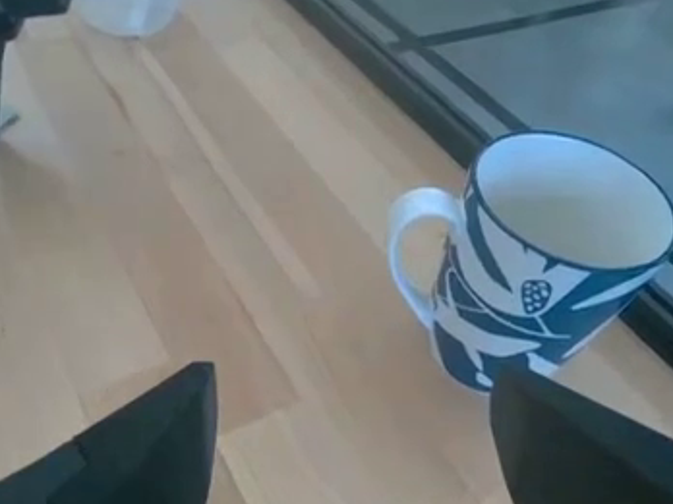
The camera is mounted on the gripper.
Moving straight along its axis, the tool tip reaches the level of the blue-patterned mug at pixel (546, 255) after 5.1 in.
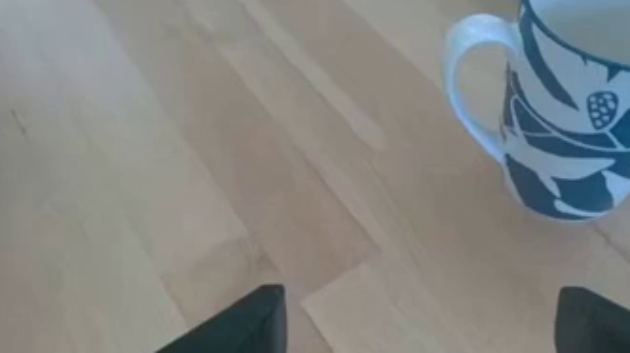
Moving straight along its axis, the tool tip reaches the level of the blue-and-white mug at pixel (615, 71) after 5.1 in.
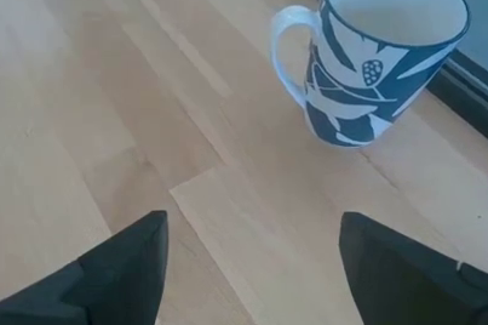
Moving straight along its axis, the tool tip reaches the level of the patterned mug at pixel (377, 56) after 5.2 in.
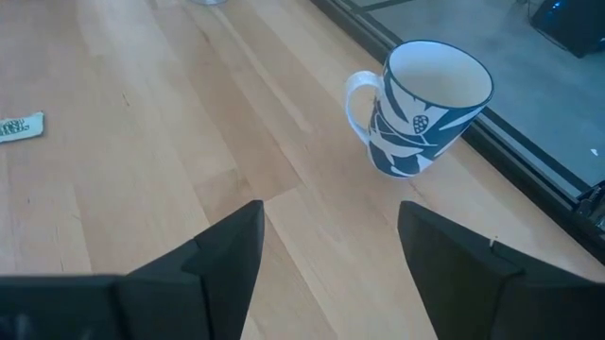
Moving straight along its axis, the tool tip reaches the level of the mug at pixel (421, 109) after 5.3 in.
